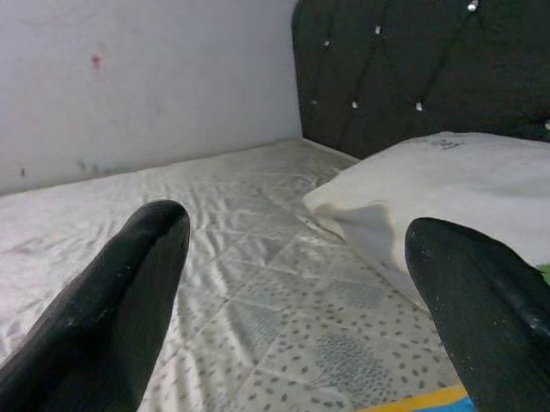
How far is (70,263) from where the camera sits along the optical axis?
0.677 meters

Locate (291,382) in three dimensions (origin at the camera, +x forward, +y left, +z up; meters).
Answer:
(0.366, -0.017, -0.189)

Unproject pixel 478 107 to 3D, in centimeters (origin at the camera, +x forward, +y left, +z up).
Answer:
(64.9, -37.9, 17.9)

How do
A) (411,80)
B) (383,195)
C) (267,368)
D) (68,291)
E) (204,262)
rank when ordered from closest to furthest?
(68,291), (267,368), (383,195), (204,262), (411,80)

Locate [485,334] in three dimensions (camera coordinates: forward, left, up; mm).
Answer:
(70, -43, -27)

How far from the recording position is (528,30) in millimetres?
541

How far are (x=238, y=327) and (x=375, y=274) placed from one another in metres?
0.223

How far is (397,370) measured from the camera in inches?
14.54

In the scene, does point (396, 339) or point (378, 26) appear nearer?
point (396, 339)

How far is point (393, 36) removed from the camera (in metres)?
0.819

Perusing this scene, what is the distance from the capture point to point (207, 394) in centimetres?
36.4

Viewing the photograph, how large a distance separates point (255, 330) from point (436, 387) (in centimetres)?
21.3

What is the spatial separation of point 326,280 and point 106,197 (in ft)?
2.539

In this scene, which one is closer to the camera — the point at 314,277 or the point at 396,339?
the point at 396,339

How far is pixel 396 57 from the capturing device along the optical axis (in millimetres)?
822

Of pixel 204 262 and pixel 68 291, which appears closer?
pixel 68 291

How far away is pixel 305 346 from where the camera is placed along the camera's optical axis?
41.1 cm

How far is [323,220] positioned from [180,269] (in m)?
0.558

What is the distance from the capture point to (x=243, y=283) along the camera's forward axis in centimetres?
54.7

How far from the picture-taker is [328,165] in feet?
3.487

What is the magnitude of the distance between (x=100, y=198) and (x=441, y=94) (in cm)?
93.8

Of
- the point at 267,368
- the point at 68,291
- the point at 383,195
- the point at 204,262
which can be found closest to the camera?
the point at 68,291

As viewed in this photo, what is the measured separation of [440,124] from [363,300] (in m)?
0.464
